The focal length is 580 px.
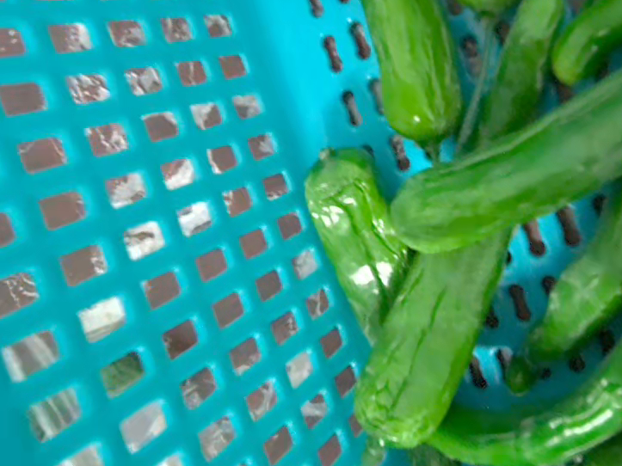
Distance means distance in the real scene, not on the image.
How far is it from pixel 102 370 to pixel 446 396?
7.4cm

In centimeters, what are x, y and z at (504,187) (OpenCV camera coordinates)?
(3.9, -0.9, 11.3)

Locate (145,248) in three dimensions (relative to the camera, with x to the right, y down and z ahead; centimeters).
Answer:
(-3.6, 0.2, 13.5)

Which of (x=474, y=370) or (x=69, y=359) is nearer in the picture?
(x=69, y=359)

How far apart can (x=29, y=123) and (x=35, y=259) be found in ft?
0.081

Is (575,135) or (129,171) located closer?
(575,135)

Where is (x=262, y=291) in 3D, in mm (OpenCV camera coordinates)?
(-11, 13, 148)

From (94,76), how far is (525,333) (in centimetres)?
12.1

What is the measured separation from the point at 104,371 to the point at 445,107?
89 mm

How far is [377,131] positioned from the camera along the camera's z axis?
0.158 m

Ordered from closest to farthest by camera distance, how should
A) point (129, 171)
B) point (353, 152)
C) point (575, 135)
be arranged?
point (575, 135) < point (129, 171) < point (353, 152)

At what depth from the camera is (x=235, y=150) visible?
0.492 feet

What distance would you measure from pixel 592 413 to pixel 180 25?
125mm

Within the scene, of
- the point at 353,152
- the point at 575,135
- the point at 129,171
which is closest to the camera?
the point at 575,135

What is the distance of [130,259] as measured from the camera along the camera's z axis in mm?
126

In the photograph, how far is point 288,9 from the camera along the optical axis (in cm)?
16.2

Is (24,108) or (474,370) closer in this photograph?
(24,108)

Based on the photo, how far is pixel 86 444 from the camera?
0.376 feet

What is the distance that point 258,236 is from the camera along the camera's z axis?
15.2cm

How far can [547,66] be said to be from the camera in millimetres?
121

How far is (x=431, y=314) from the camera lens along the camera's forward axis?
13.8cm

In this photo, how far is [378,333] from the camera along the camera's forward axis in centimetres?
15.9

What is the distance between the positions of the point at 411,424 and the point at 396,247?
4.0 cm
